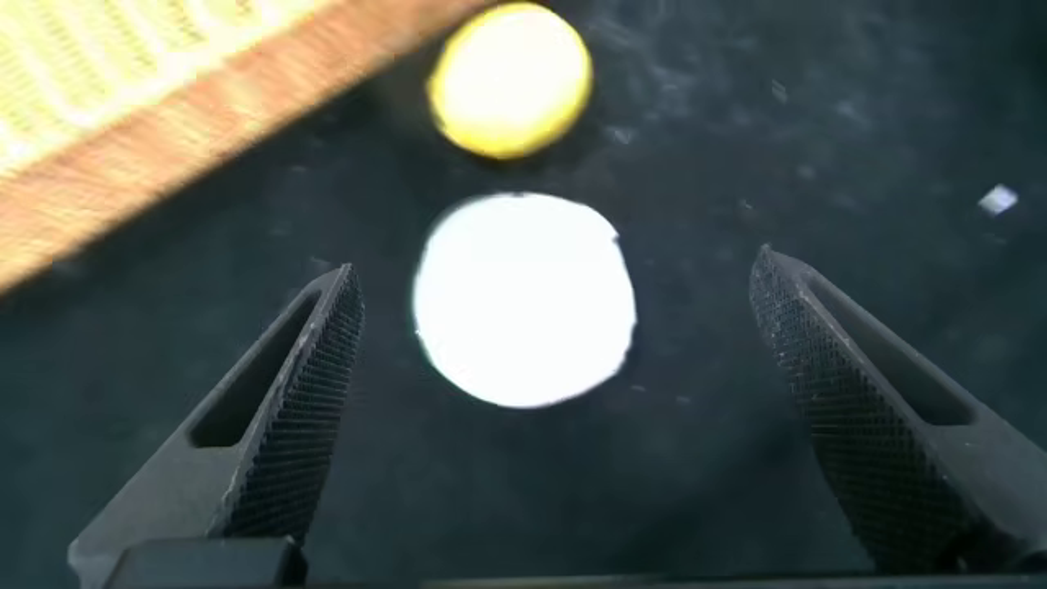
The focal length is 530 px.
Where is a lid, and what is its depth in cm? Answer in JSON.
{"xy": [524, 298], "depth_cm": 25.7}
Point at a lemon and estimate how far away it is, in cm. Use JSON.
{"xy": [511, 80], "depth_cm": 24.6}
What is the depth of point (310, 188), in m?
0.279
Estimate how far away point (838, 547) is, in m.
0.270
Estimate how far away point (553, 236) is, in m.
0.255
